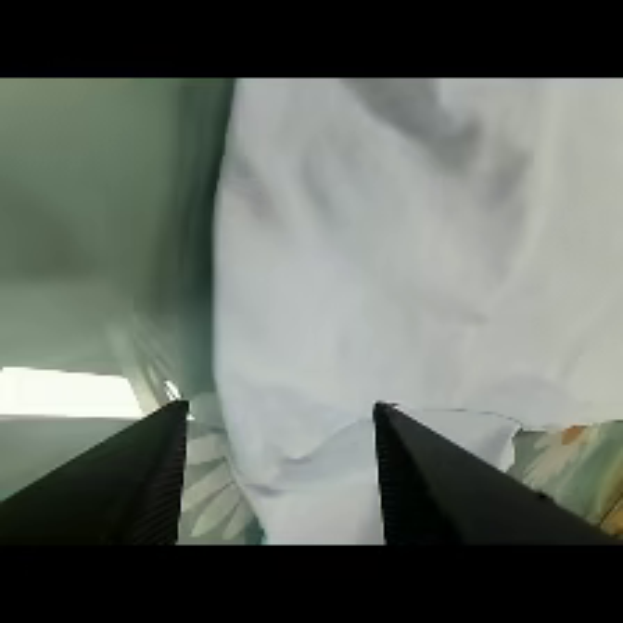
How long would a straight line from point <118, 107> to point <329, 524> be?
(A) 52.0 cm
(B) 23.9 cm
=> (B)
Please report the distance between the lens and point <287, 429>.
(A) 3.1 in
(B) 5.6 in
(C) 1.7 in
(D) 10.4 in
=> (D)
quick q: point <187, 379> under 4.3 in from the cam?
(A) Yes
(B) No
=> (B)
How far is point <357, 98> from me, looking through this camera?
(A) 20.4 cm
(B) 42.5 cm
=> (A)
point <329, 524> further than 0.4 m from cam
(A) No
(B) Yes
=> (A)
